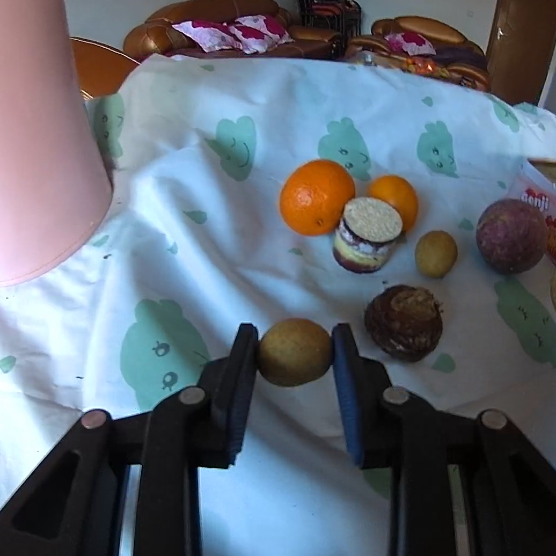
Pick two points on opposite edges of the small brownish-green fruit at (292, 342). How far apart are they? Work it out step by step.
Physical span ≈ 2.3 cm
Edge pixels: (289, 318), (299, 384)
Apparent span = sqrt((299 - 289)^2 + (384 - 318)^2) = 67 px
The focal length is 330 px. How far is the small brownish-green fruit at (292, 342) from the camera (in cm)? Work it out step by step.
Depth = focal length * physical span / apparent span = 330 * 2.3 / 67 = 11.3 cm
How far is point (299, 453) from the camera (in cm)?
10.5
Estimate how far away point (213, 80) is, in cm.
24.1
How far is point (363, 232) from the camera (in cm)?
16.8
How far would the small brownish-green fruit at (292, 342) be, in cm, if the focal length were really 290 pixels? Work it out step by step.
Depth = focal length * physical span / apparent span = 290 * 2.3 / 67 = 10.0 cm
